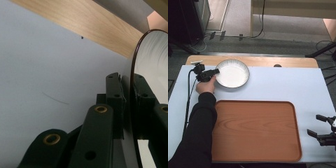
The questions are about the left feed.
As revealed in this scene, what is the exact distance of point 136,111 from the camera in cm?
7.6

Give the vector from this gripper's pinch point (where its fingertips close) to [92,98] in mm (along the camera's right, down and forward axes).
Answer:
(-20, 10, 22)

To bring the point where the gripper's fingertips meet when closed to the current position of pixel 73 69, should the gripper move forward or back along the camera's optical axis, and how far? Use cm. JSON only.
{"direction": "forward", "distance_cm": 2.4}

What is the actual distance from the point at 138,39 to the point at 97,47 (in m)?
0.117

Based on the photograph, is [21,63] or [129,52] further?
[129,52]

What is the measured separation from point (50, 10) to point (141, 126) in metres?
0.152

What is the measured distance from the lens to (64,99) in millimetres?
117

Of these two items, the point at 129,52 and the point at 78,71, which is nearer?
the point at 78,71

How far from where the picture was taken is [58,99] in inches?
4.53

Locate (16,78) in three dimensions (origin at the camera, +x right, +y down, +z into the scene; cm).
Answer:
(-4.3, -0.4, 10.7)

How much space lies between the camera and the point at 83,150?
51 mm

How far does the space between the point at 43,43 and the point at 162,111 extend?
4.02 inches

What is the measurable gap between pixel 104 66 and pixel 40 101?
0.243ft

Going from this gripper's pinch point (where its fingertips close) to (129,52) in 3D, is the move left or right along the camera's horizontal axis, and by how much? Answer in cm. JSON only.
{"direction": "right", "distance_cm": 3.8}

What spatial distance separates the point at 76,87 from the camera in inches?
4.97

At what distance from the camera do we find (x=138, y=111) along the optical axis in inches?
2.96

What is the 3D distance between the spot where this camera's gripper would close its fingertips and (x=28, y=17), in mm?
93

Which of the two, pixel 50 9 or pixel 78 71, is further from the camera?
pixel 50 9

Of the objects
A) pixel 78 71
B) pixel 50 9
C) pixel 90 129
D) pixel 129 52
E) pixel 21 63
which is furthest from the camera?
pixel 129 52

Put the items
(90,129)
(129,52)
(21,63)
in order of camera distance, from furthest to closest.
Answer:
(129,52) > (21,63) > (90,129)

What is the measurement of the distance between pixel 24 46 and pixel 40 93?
0.037 m

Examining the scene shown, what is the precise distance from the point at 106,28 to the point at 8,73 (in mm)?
147

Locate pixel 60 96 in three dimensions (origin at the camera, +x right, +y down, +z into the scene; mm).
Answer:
(-17, 9, 117)

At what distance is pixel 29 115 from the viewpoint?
10.1 cm

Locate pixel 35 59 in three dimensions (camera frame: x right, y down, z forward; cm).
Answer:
(-3.5, -1.8, 11.9)

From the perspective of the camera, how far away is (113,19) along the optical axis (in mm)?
225

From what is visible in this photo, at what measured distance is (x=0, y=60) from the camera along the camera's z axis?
106 mm
